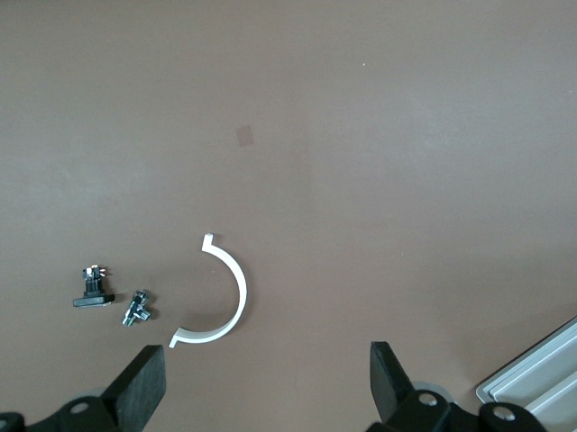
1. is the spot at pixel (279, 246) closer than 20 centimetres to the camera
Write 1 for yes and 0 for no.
0
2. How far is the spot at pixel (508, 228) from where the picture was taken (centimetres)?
55.4 centimetres.
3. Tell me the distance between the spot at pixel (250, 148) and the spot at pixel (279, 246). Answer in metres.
~0.163 metres
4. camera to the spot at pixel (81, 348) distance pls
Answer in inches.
The spot at pixel (81, 348) sits about 23.1 inches away.
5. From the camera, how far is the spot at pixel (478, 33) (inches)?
The camera is 20.9 inches from the spot at pixel (478, 33).
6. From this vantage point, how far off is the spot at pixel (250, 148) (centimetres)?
Roughly 55.3 centimetres.
